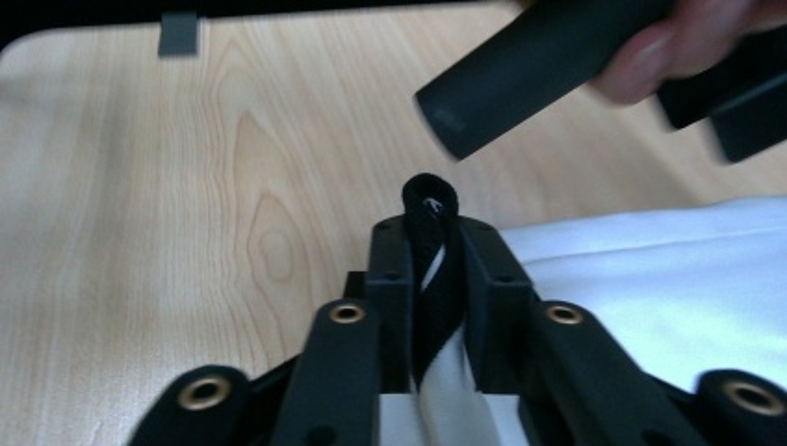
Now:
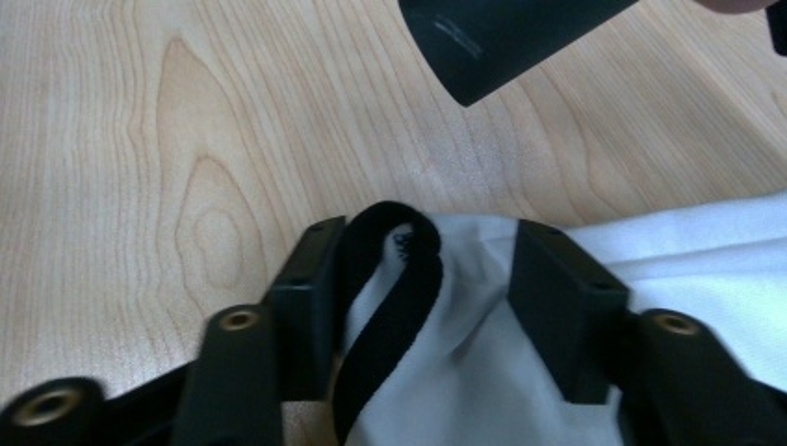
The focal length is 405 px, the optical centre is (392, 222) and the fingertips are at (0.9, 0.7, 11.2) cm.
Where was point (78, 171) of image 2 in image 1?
[182, 204]
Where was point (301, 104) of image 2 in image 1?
[335, 160]
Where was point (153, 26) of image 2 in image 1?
[230, 106]
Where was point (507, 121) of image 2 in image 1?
[485, 174]
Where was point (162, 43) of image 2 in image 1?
[237, 117]
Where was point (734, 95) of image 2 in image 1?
[665, 157]
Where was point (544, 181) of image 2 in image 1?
[511, 215]
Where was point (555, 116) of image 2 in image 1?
[521, 170]
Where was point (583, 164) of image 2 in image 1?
[542, 204]
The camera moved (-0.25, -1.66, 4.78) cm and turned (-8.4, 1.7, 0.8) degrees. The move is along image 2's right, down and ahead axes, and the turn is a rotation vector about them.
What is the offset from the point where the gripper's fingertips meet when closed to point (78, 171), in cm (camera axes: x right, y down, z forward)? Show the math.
Match in image 1: (182, 204)
Lens distortion: small
With the camera's turn undone = (182, 204) rotated by (8.4, -1.7, -0.8) degrees = (162, 146)
Disparity in x = 162 - 78 = 84 px
Pixels from centre = 162 - 392 = -230 px
Depth = (focal length · move right - pixels from centre · move ahead) / disparity = (405 · (-0.25) - (-230) · 4.78) / 84 = (-101.25 - (-1099.4)) / 84 = 998.15 / 84 = 11.9 cm
Right of the camera = (x - centre x) · depth / focal length = (78 - 392) · 11.9 / 405 = -9.2 cm
Down from the camera = (y - centre y) · depth / focal length = (171 - 222) · 11.9 / 405 = -1.5 cm
Offset = (right, down, depth) - fingertips = (-9.2, -1.5, 11.9) - (0.9, 0.7, 11.2) = (-10.1, -2.2, 0.7) cm
Between the fingers? no
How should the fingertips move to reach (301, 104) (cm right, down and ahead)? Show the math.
Match in image 1: (335, 160)
Lens distortion: small
With the camera's turn undone = (335, 160) rotated by (8.4, -1.7, -0.8) degrees = (319, 98)
Disparity in x = 319 - 301 = 18 px
Pixels from centre = 319 - 392 = -73 px
Depth = (focal length · move right - pixels from centre · move ahead) / disparity = (405 · (-0.25) - (-73) · 4.78) / 18 = (-101.25 - (-348.94)) / 18 = 247.69 / 18 = 13.8 cm
Right of the camera = (x - centre x) · depth / focal length = (301 - 392) · 13.8 / 405 = -3.1 cm
Down from the camera = (y - centre y) · depth / focal length = (104 - 222) · 13.8 / 405 = -4.0 cm
Offset = (right, down, depth) - fingertips = (-3.1, -4.0, 13.8) - (0.9, 0.7, 11.2) = (-4.0, -4.7, 2.6) cm
Between the fingers? no
